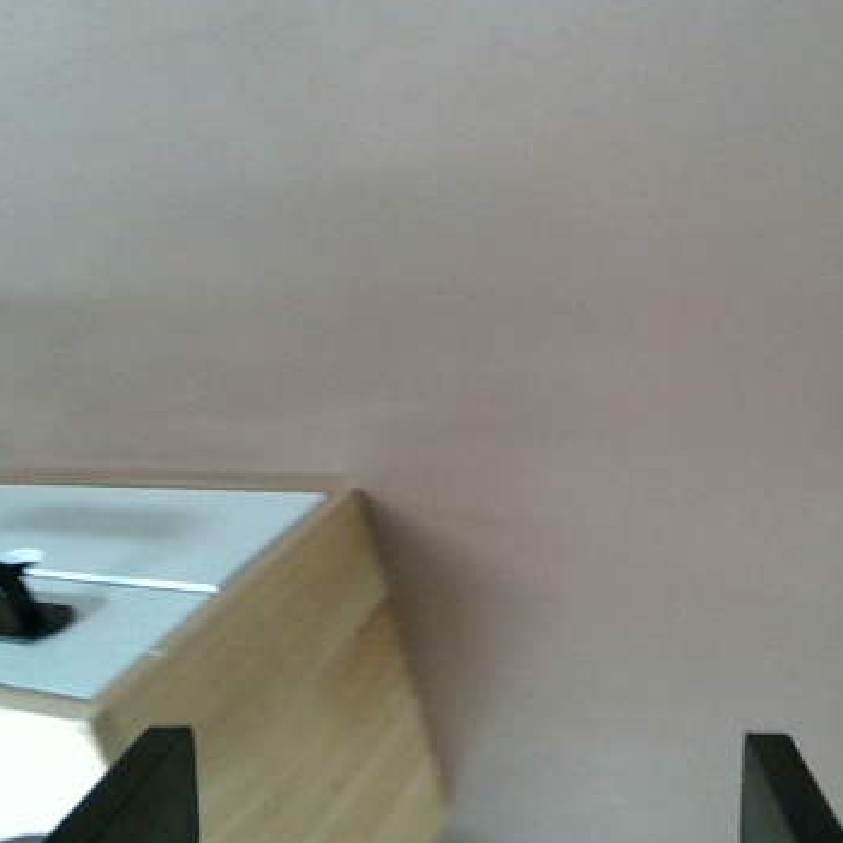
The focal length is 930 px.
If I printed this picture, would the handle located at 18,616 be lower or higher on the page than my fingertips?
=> higher
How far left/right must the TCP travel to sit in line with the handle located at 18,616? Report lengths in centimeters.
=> left 24.0
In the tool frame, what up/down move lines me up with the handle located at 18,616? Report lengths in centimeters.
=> down 7.1
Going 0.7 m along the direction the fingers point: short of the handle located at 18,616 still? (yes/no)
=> no
